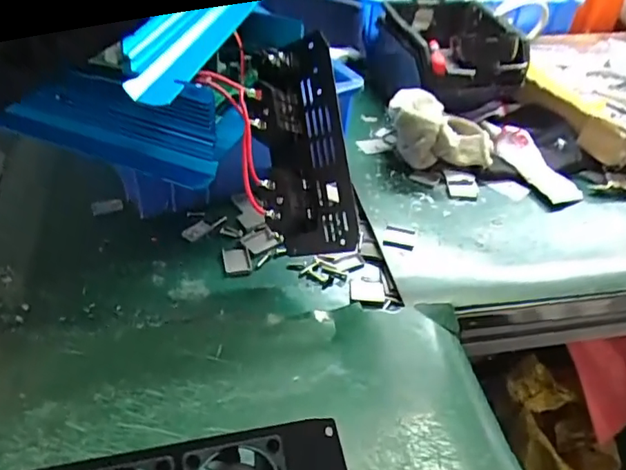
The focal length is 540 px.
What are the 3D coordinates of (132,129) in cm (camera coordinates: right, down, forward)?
(-10.6, -6.2, 31.9)

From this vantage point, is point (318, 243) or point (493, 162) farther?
point (493, 162)

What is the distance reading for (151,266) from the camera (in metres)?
0.36

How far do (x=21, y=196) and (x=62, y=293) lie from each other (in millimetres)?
111

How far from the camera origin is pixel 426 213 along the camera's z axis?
1.392 feet

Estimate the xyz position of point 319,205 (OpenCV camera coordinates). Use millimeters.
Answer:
(4, -19, 350)

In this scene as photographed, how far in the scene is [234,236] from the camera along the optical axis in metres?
0.40

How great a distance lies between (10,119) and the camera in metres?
0.35

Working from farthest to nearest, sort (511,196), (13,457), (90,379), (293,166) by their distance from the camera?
(511,196)
(293,166)
(90,379)
(13,457)

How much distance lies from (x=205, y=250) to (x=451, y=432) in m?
0.20

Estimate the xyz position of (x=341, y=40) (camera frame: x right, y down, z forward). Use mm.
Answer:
(27, -179, 502)

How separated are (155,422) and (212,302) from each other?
87 mm

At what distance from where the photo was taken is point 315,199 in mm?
350

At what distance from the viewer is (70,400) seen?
0.933 feet

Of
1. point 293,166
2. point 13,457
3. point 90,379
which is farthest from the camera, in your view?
point 293,166

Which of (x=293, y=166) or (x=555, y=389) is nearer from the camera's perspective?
(x=293, y=166)

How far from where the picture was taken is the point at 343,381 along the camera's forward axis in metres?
0.31

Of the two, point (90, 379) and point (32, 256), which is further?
point (32, 256)

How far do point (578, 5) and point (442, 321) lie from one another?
484 mm

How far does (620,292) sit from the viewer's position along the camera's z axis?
379 millimetres

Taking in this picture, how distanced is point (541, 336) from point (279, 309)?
0.658 ft

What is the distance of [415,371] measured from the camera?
1.043ft

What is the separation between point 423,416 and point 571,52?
483 mm
